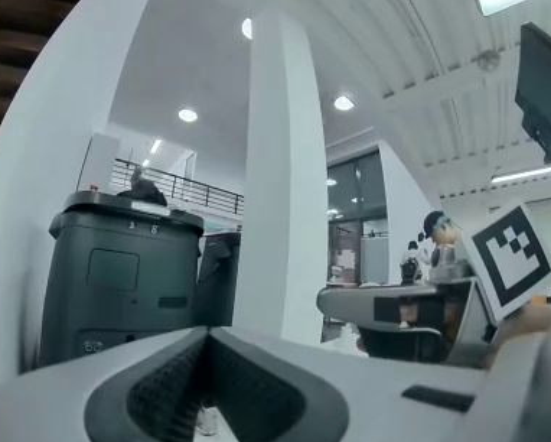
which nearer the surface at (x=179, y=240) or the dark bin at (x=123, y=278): the dark bin at (x=123, y=278)
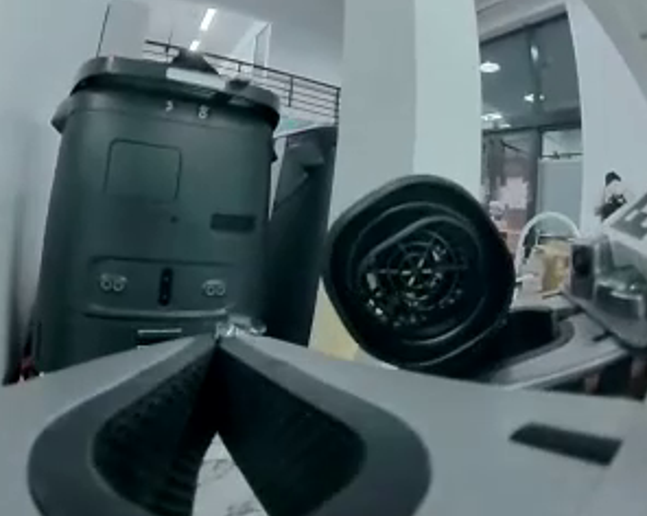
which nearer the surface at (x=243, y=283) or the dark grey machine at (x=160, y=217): the dark grey machine at (x=160, y=217)
